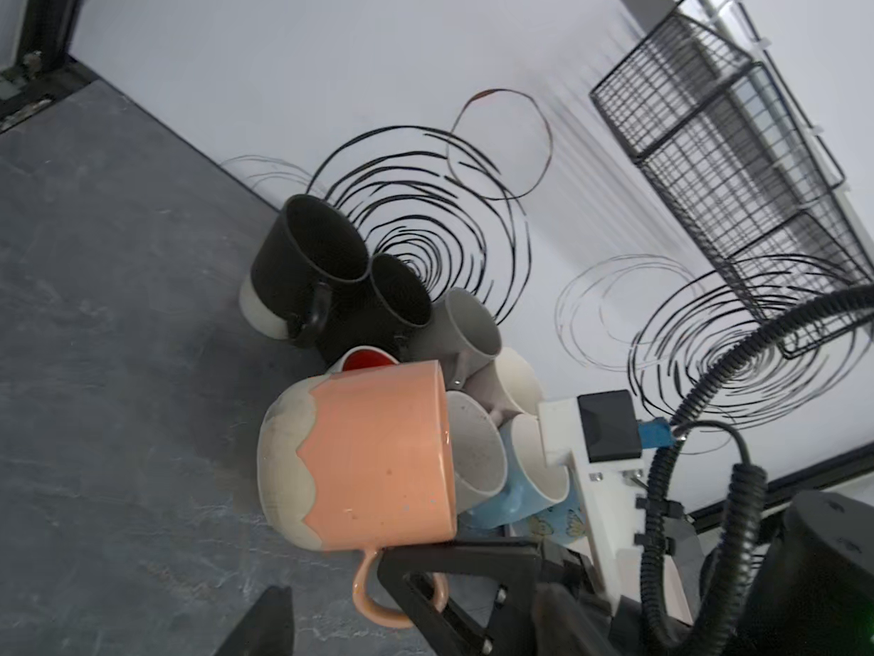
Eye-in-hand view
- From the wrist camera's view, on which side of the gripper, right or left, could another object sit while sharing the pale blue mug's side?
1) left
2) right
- 2
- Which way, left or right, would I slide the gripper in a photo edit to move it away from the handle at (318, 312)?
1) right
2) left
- 1
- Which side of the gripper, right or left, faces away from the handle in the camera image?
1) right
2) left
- 1
